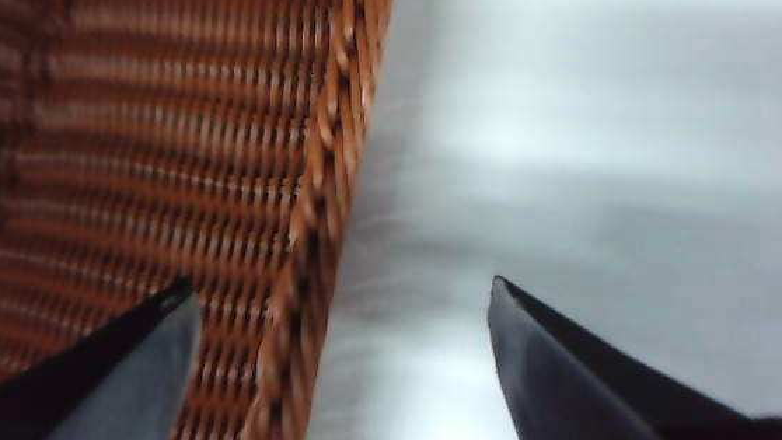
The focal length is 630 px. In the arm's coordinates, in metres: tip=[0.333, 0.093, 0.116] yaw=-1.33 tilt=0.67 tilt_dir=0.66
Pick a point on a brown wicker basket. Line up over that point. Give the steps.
Brown wicker basket: at (139, 23)
Going straight down, the gripper lands at: (423, 306)
Gap right in the image ≈ -0.117 m
Gap up in the image ≈ 0.116 m
Image right, in the arm's axes = (cos(yaw), sin(yaw)) = (cos(-1.33), sin(-1.33)) = (0.238, -0.971)
Image up, in the arm's axes = (-sin(yaw), cos(yaw)) = (0.971, 0.238)
Move = gap right × image right + gap up × image up = -0.117 × (0.238, -0.971) + 0.116 × (0.971, 0.238) = (0.085, 0.141) m
Goal = tip + move = (0.333, 0.093) + (0.085, 0.141) = (0.418, 0.234) m
Length of the move = √(0.085² + 0.141²) = 0.165 m
Already lined up (within 0.02 m)? 0.165 ≥ 0.02, so no
